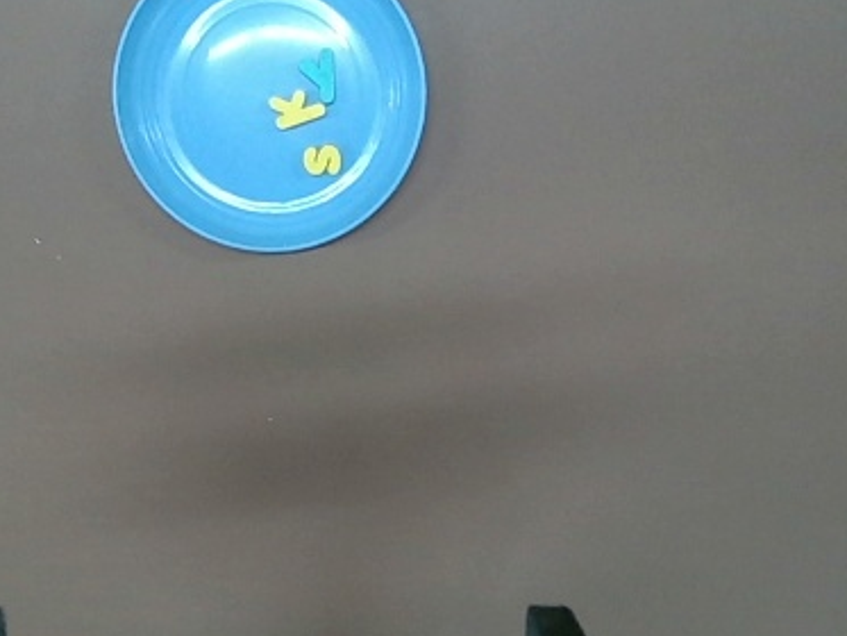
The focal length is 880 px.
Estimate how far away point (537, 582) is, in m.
0.645
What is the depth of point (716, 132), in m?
0.574
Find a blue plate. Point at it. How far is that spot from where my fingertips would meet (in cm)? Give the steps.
Where the fingertips would meet: at (269, 626), depth ≈ 16.4 cm
Blue plate: at (269, 62), depth ≈ 56.5 cm
Ahead = object depth - fingertip depth = 56.5 - 16.4 = 40.1 cm
Right of the fingertips ≈ -2.6 cm
Down from the fingertips ≈ -21.1 cm
Straight-line distance = √(ahead² + right² + down²) = √(40.1² + (-2.6)² + (-21.1)²) = 45.4 cm
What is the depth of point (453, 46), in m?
0.567
